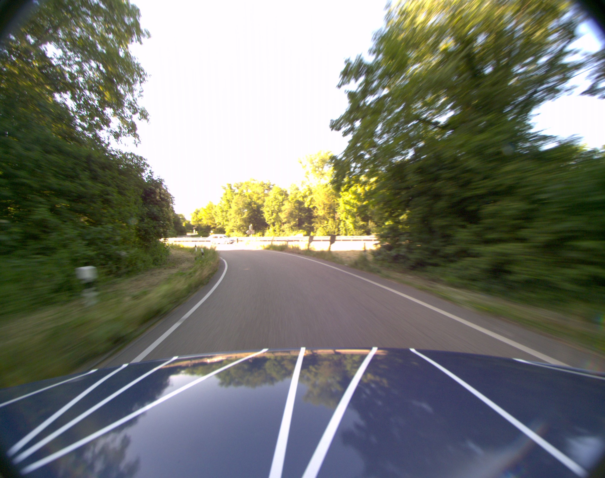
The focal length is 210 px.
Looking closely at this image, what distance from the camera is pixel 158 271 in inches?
475

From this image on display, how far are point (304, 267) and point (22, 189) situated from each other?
1087 centimetres

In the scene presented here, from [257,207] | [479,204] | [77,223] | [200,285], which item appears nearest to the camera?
[479,204]

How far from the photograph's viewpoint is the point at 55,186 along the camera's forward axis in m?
7.75

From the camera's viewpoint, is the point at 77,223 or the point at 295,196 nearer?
the point at 77,223

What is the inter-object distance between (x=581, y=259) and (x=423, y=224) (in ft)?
14.9

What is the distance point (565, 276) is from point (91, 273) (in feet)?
45.6

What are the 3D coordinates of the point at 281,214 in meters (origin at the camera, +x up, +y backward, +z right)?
(9.00, -71.78, -7.49)

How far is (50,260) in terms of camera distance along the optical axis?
6.74m

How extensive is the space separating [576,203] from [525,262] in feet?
4.34

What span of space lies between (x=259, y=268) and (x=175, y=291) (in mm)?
6081

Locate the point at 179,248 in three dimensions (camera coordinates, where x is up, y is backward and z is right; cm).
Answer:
(-94, -2849, -1665)

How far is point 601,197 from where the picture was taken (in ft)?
12.3

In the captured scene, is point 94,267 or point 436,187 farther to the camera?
point 94,267

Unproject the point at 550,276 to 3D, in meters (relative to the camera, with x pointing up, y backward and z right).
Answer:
(-0.70, -4.24, 4.91)

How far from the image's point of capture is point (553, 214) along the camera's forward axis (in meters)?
4.07

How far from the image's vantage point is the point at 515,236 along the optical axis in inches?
201

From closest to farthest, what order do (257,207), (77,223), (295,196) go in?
(77,223) → (295,196) → (257,207)

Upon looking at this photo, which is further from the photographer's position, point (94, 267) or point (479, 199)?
point (94, 267)

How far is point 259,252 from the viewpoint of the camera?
21.6 metres

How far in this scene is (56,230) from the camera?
7.16 m

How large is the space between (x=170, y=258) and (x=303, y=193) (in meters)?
53.3

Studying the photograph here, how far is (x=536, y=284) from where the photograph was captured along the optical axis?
4096 mm
